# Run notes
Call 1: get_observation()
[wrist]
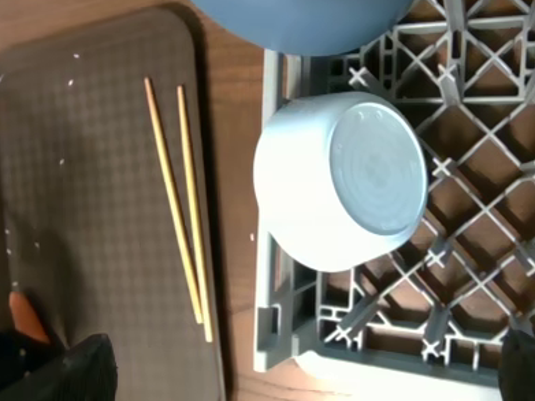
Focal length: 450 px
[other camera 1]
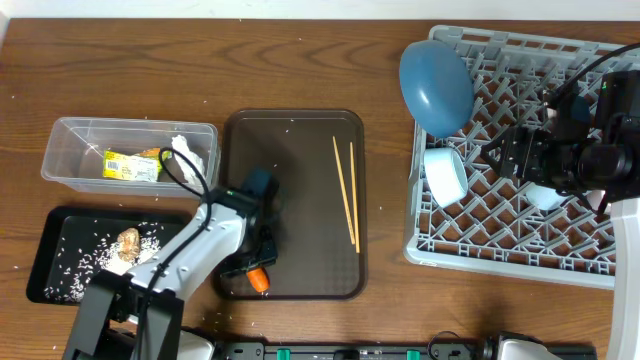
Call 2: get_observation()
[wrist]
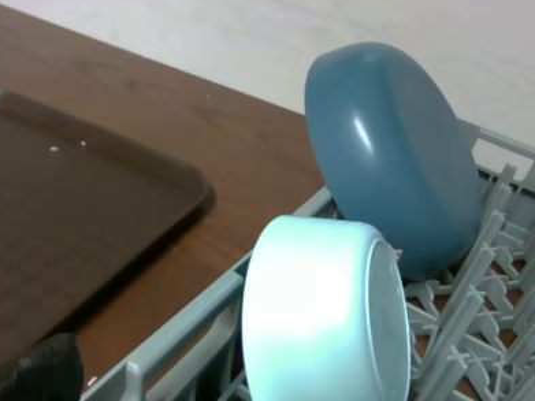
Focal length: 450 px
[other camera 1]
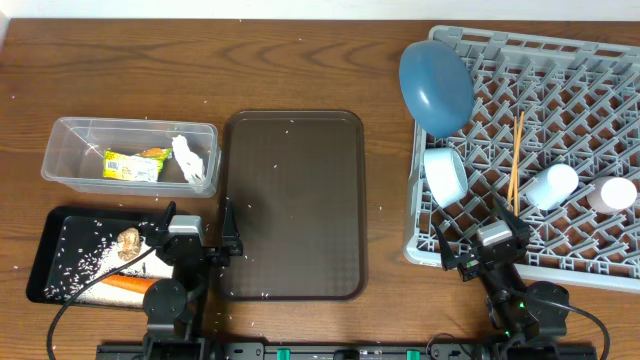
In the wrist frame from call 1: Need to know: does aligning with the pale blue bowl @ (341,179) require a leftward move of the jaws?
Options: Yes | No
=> No
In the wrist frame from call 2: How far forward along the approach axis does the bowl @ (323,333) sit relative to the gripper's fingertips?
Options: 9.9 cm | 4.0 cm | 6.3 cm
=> 6.3 cm
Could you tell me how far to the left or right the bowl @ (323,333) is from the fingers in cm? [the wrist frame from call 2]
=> Right by 0.4 cm
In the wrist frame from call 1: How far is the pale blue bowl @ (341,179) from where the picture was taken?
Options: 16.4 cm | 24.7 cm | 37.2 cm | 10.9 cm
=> 24.7 cm
